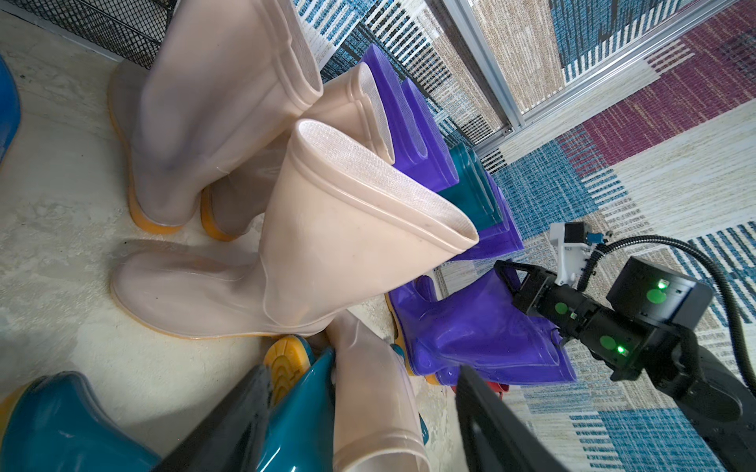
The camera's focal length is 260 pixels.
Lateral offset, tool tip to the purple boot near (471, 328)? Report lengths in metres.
0.189 right
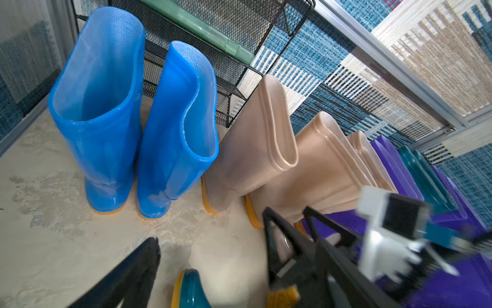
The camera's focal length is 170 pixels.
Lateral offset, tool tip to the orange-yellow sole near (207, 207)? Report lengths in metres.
0.069 left
